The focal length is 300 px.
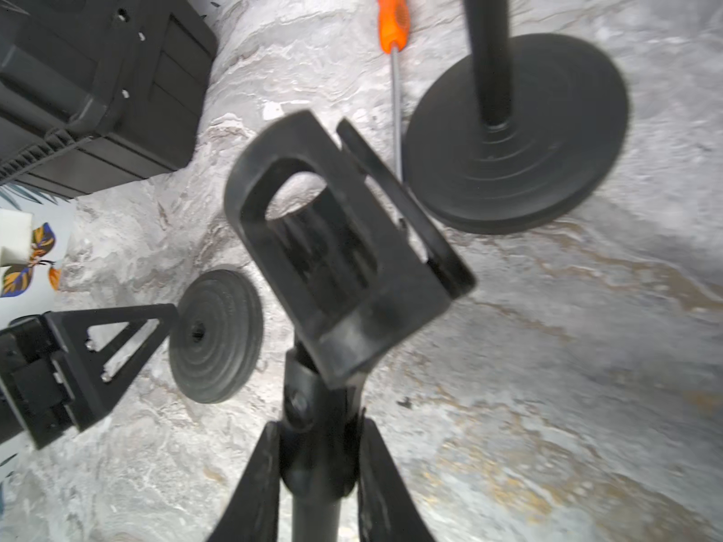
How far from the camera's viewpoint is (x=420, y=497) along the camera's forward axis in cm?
17.4

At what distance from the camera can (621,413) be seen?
152 millimetres

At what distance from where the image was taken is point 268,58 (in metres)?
0.33

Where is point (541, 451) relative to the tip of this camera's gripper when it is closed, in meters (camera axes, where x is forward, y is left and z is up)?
(0.064, -0.097, -0.031)

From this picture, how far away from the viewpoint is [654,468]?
0.14 metres

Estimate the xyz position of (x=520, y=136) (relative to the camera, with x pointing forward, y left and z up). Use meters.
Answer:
(0.181, -0.086, 0.070)

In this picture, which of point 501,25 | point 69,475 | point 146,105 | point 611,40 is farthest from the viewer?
point 69,475

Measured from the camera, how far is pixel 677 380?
0.487ft

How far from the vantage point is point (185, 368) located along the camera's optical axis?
0.25 meters

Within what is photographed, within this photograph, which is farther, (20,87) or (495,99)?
(20,87)

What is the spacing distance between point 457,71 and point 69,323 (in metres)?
0.30

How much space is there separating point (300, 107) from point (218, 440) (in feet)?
0.96

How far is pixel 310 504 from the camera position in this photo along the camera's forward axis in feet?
0.28

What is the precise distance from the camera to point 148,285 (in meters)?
0.34

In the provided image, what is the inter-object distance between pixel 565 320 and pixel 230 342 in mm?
222

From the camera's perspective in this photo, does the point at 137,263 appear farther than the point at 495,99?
Yes

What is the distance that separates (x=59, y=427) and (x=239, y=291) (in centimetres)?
13.7

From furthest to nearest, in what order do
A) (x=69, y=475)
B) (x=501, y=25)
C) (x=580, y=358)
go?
(x=69, y=475), (x=580, y=358), (x=501, y=25)

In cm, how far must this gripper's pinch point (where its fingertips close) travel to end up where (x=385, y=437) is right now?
10.7

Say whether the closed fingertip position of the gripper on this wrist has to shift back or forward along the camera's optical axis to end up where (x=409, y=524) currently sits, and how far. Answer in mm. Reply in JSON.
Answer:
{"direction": "back", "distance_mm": 35}

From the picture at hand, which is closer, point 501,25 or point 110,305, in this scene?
point 501,25

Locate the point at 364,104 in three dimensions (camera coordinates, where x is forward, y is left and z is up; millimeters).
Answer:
(256, -1, 131)

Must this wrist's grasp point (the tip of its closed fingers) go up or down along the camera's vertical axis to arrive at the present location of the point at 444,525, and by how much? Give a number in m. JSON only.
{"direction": "down", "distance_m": 0.075}

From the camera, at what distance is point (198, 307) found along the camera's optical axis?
0.26 meters

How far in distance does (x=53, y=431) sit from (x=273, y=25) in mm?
409

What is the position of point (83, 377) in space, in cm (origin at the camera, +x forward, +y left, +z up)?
(17.1, 17.6, -6.3)
